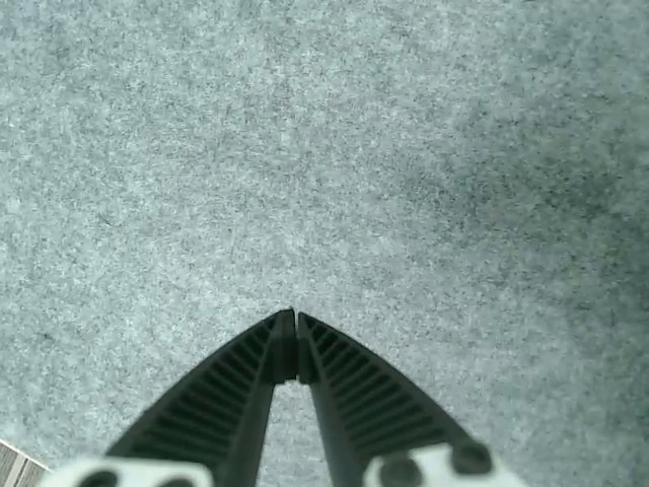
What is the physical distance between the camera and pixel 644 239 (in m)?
0.235

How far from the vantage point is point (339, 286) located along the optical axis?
25.6 cm

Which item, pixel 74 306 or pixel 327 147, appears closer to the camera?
pixel 327 147

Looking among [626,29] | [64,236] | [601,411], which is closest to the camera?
[626,29]

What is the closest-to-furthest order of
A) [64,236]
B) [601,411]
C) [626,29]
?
[626,29]
[601,411]
[64,236]

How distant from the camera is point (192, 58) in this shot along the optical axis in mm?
252

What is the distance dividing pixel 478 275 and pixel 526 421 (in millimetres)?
85

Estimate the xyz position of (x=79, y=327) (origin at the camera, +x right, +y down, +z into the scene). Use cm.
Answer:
(-14.6, 4.9, 27.6)

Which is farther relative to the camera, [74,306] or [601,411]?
[74,306]

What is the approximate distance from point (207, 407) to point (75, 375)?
0.757 feet

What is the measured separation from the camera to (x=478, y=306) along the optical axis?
248 mm

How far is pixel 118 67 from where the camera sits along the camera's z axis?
25.7 cm

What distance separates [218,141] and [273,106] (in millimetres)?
36

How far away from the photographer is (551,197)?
237 mm

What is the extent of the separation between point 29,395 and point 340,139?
245 mm

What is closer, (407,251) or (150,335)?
(407,251)

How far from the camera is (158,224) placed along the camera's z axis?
0.264 metres

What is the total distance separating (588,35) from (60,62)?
283 mm

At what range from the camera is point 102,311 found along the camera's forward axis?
0.897 feet

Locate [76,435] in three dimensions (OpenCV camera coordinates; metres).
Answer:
(-0.152, 0.118, 0.283)

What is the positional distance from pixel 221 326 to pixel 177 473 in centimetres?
19.8

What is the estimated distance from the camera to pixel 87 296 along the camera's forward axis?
0.273m

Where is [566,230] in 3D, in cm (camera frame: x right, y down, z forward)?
(12.7, -0.7, 23.9)
